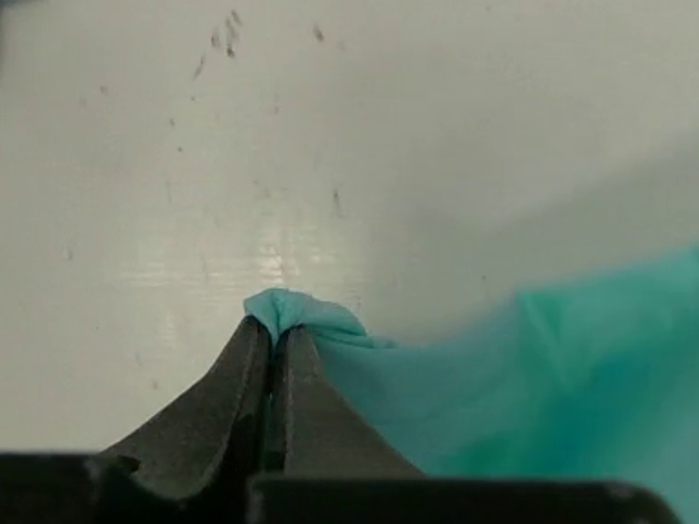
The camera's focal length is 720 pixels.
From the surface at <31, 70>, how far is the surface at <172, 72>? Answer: They're about 0.076 m apart.
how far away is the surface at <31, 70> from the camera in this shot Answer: About 0.369 m.
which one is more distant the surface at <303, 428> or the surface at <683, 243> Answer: The surface at <683, 243>, by depth.
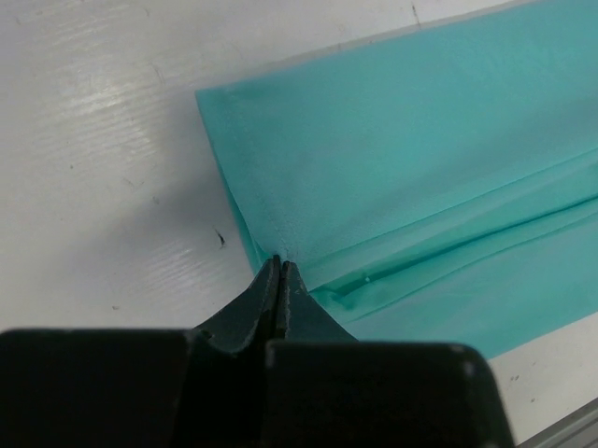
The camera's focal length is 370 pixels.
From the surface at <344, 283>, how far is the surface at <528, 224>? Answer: They're about 0.147 m apart.
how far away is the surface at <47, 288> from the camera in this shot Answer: About 0.190 m.
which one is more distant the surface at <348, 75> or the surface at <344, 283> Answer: The surface at <344, 283>, by depth.
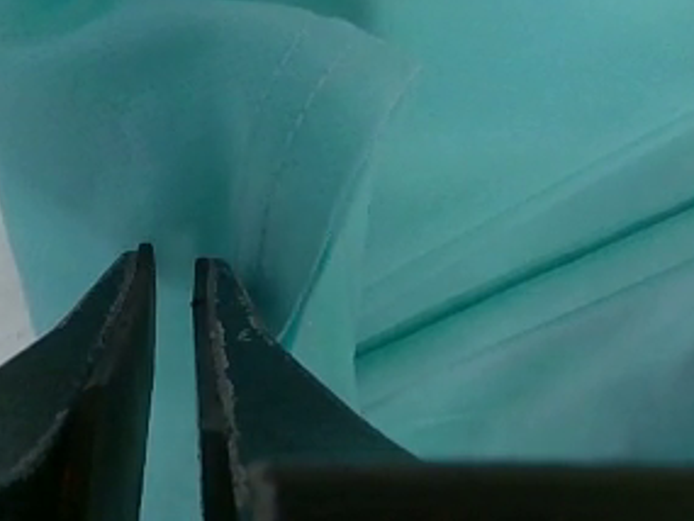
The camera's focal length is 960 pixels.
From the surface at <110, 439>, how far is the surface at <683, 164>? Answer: They're about 0.162 m apart.
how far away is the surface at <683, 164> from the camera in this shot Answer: About 0.224 m.
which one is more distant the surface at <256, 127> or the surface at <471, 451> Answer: The surface at <471, 451>, by depth.
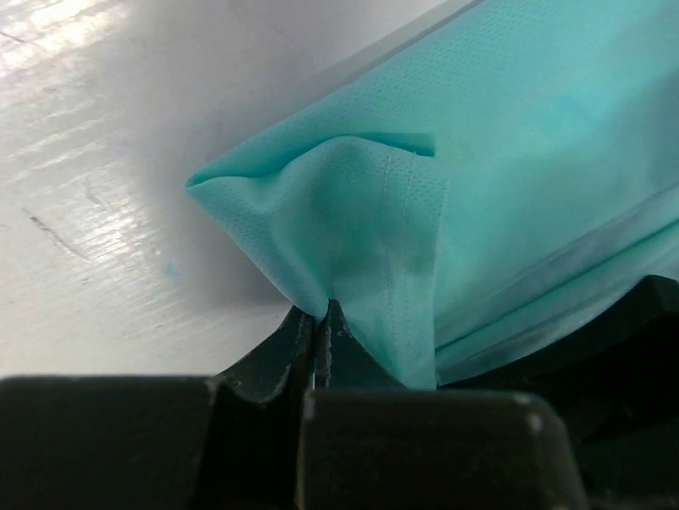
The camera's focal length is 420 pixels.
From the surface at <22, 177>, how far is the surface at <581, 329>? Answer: They're about 0.186 m apart.
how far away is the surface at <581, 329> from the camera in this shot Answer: About 0.156 m.
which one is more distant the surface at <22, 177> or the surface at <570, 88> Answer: The surface at <570, 88>, by depth.
